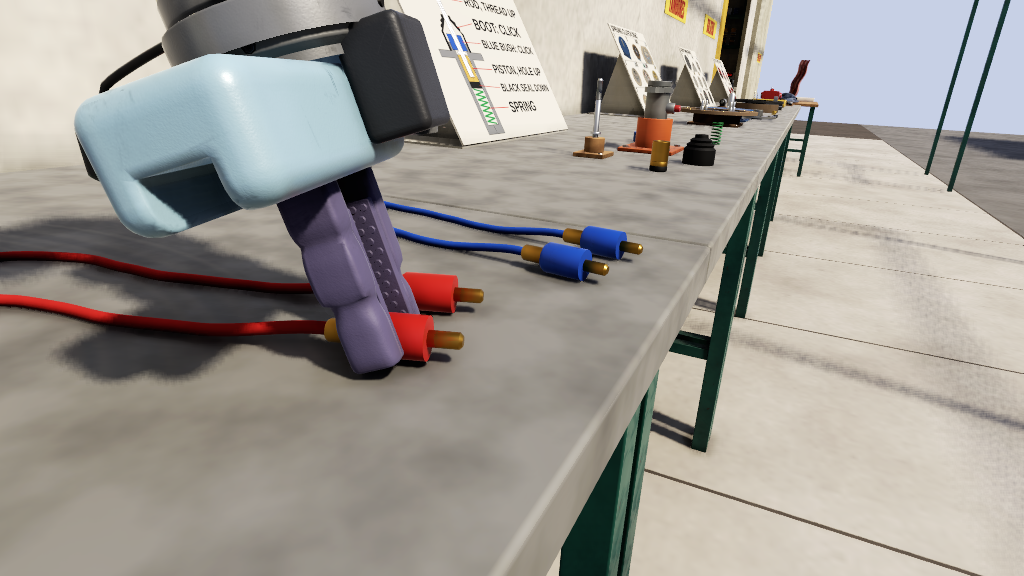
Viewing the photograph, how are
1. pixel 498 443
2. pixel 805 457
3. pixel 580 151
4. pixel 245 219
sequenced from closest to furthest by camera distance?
pixel 498 443
pixel 245 219
pixel 580 151
pixel 805 457

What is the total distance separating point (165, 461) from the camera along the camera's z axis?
6.10 inches

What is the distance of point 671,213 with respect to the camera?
18.91 inches

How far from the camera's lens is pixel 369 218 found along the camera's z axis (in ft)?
0.68

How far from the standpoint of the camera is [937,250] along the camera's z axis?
3752 mm

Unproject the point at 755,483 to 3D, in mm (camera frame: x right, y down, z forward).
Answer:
(618, 496, 1461)

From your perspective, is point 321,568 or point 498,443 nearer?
point 321,568

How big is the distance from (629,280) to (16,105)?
0.59m

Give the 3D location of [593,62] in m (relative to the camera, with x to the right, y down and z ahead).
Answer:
(0.269, -0.744, 1.900)

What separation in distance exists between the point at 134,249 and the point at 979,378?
8.496ft

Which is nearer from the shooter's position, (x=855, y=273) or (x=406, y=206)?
(x=406, y=206)

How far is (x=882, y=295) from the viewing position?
2.87m

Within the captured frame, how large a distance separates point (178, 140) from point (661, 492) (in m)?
1.46

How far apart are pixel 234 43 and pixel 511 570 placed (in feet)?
0.50

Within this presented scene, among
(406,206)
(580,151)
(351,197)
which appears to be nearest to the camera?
(351,197)

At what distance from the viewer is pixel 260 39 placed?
15.7cm

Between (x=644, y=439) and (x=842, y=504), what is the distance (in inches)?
47.85

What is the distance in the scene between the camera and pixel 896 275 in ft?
10.48

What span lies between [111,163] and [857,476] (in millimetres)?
1777

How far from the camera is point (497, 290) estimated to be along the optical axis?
0.29 m

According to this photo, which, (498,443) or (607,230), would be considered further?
(607,230)

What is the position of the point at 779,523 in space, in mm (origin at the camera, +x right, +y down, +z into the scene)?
(618, 544, 1331)

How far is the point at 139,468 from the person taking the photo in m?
0.15
